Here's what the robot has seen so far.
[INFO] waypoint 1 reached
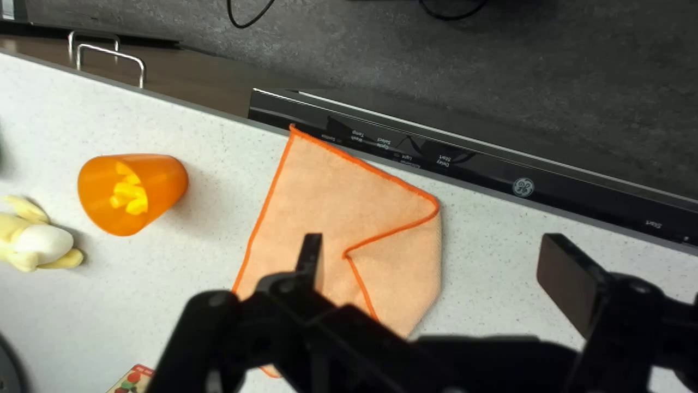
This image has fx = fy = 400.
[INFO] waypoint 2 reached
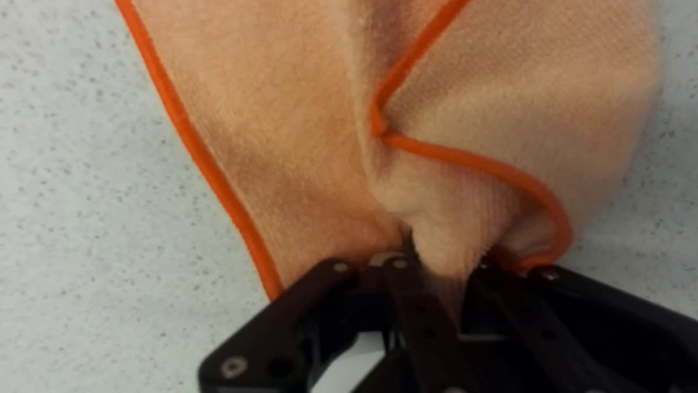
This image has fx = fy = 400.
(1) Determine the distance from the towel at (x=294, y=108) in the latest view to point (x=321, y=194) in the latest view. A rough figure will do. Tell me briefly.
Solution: Straight line: 3 cm.
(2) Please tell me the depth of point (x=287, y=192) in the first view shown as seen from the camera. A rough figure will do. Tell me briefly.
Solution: 41 cm, roughly.
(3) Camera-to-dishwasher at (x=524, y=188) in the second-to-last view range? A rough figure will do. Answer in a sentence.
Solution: Its depth is about 41 cm.
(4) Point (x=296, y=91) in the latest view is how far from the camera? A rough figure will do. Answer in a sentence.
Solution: Its depth is about 14 cm.
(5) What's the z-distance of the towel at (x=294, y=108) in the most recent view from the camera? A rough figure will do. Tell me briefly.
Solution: 14 cm.
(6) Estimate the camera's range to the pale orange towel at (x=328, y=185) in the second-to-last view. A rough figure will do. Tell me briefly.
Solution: Maybe 40 cm.
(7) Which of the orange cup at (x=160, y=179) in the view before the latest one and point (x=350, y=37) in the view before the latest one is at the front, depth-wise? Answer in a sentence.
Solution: The orange cup at (x=160, y=179) in the view before the latest one is nearer the lens.
